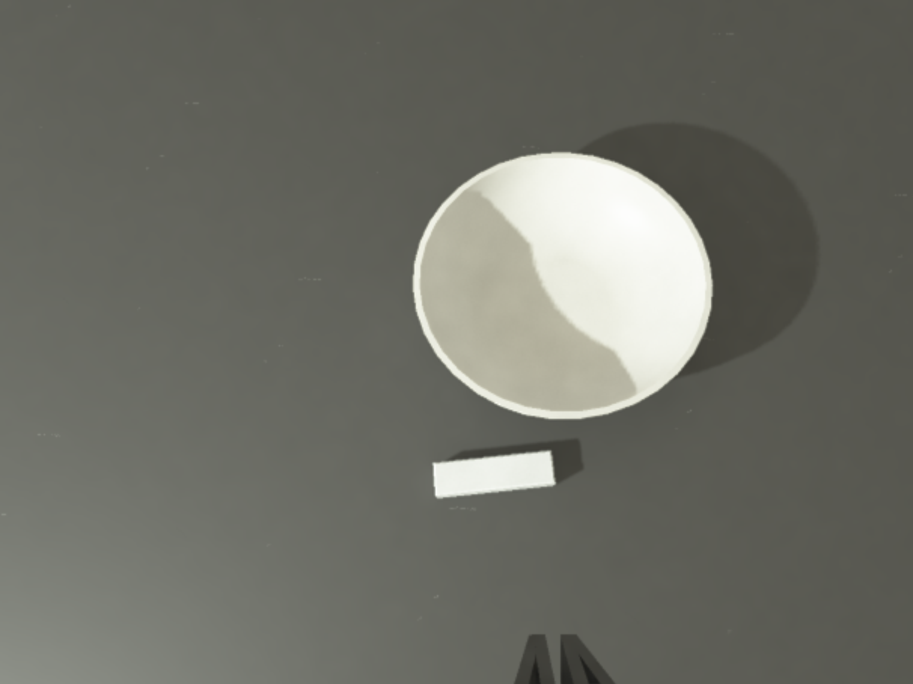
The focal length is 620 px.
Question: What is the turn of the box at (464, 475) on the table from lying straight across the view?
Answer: About 5 deg.

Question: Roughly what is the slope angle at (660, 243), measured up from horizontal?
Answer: About 51 deg.

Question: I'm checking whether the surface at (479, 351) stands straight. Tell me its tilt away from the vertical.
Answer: About 55 deg.

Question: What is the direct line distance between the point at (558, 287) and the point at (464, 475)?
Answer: About 112 millimetres.

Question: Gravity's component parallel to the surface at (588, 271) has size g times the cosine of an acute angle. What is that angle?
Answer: About 90 deg.

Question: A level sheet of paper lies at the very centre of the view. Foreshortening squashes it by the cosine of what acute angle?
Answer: About 23 deg.

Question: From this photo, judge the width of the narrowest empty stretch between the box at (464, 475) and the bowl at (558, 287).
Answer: About 19 millimetres.

